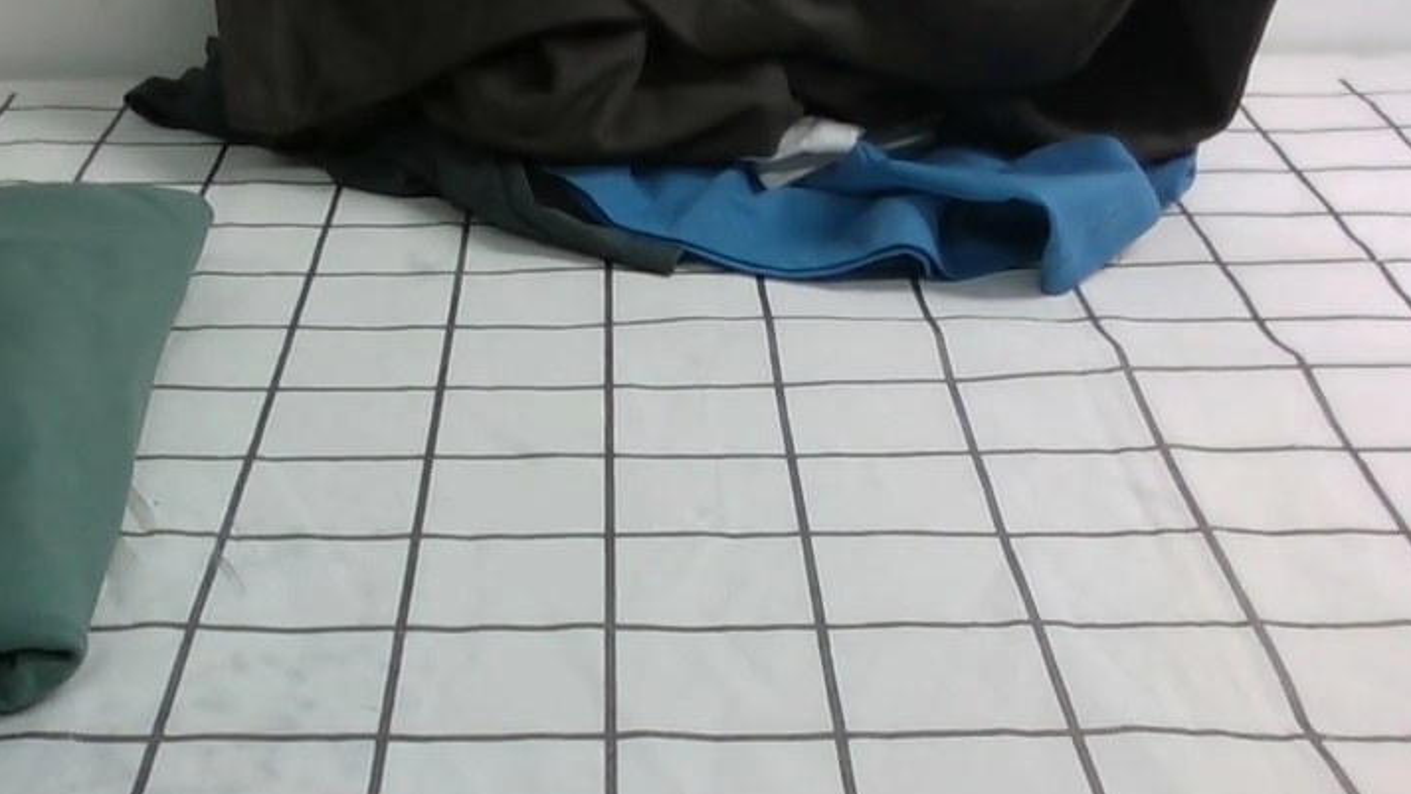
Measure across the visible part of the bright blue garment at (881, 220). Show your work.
True size ≈ 16.7 cm
Edges: (626, 230), (1160, 211)
Size in pixels = √((1160 − 626)² + (230 − 211)²) = 534 px
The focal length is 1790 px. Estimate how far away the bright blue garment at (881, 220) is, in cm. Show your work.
Distance = focal length × true size ÷ size in pixels = 1790 × 16.7 ÷ 534 = 56.0 cm
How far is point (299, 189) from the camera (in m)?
0.634
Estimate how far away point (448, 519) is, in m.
0.447
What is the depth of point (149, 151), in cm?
67.1
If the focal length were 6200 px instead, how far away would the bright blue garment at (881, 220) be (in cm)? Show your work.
Distance = focal length × true size ÷ size in pixels = 6200 × 16.7 ÷ 534 = 193.9 cm
